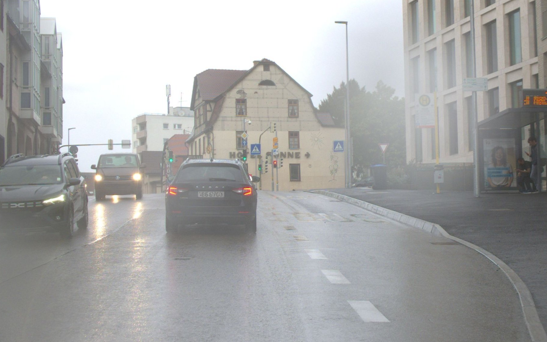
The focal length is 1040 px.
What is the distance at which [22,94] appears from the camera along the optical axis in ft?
147

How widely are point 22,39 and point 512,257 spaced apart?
108 feet

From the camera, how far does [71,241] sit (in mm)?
19592

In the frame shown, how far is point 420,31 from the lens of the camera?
69.3 metres

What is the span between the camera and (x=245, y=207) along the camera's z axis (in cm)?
1911

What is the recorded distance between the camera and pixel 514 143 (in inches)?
1444

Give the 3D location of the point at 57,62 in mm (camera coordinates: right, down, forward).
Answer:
(-11939, -5976, 57396)

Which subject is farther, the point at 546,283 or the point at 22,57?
the point at 22,57

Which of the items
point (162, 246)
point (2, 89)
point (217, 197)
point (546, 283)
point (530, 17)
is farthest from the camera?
point (530, 17)

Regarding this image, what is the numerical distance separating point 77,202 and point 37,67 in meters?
28.6

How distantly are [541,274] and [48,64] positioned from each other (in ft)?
130

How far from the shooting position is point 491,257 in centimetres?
1637

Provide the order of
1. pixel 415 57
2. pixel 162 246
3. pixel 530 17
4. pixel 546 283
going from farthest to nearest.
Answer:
pixel 415 57 > pixel 530 17 > pixel 162 246 > pixel 546 283

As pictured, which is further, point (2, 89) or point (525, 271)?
point (2, 89)

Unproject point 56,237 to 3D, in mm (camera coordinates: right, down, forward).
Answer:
(-4096, 1245, 19604)

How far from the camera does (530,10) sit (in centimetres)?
5373

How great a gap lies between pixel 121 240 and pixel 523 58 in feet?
135

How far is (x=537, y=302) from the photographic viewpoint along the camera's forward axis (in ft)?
37.1

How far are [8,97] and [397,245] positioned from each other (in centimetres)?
2686

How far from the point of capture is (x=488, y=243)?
60.4 feet

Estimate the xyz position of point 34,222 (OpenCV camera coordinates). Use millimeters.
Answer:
(-4474, 965, 19465)

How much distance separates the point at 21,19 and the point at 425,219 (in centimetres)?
2540

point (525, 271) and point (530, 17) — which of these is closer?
point (525, 271)
